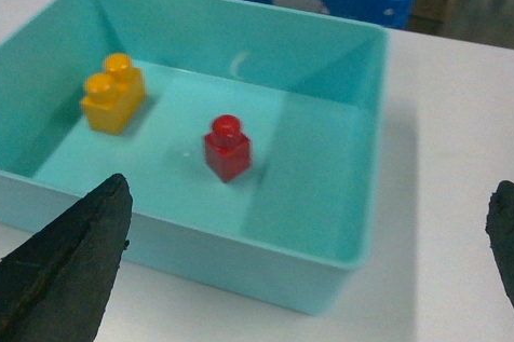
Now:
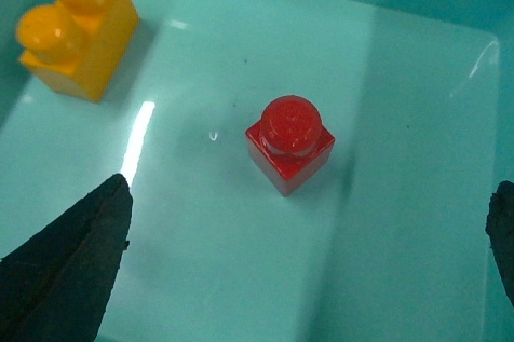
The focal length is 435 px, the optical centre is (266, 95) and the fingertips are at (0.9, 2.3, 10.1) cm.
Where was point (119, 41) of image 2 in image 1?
[134, 102]
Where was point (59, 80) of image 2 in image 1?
[99, 117]
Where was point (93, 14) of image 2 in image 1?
[124, 82]
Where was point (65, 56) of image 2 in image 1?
[107, 100]
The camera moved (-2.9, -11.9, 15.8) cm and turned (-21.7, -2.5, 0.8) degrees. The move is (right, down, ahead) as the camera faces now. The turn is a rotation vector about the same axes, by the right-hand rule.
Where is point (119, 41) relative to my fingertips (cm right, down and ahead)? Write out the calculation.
Same point in image 1: (134, 102)
Lens distortion: small
With the camera's turn undone = (134, 102) rotated by (21.7, 2.5, -0.8) degrees = (145, -67)
Disparity in y = -67 - 41 = -108 px
Pixels from centre = -67 - 95 = -162 px
Depth = (focal length * move down - pixels from centre * move ahead) / disparity = (435 * (-11.9) - (-162) * 15.8) / (-108) = (-5176.5 - (-2559.6)) / (-108) = -2616.9 / (-108) = 24.2 cm
Right of the camera = (x - centre x) * depth / focal length = (119 - 266) * 24.2 / 435 = -8.2 cm
Down from the camera = (y - centre y) * depth / focal length = (41 - 95) * 24.2 / 435 = -3.0 cm
Offset = (right, down, depth) - fingertips = (-8.2, -3.0, 24.2) - (0.9, 2.3, 10.1) = (-9.1, -5.3, 14.1) cm
Between the fingers? no
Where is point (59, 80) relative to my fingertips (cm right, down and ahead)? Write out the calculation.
Same point in image 1: (99, 117)
Lens distortion: small
With the camera's turn undone = (99, 117) rotated by (21.7, 2.5, -0.8) degrees = (112, -50)
Disparity in y = -50 - 80 = -130 px
Pixels from centre = -50 - 95 = -145 px
Depth = (focal length * move down - pixels from centre * move ahead) / disparity = (435 * (-11.9) - (-145) * 15.8) / (-130) = (-5176.5 - (-2291)) / (-130) = -2885.5 / (-130) = 22.2 cm
Right of the camera = (x - centre x) * depth / focal length = (59 - 266) * 22.2 / 435 = -10.6 cm
Down from the camera = (y - centre y) * depth / focal length = (80 - 95) * 22.2 / 435 = -0.8 cm
Offset = (right, down, depth) - fingertips = (-10.6, -0.8, 22.2) - (0.9, 2.3, 10.1) = (-11.5, -3.1, 12.1) cm
Between the fingers? no
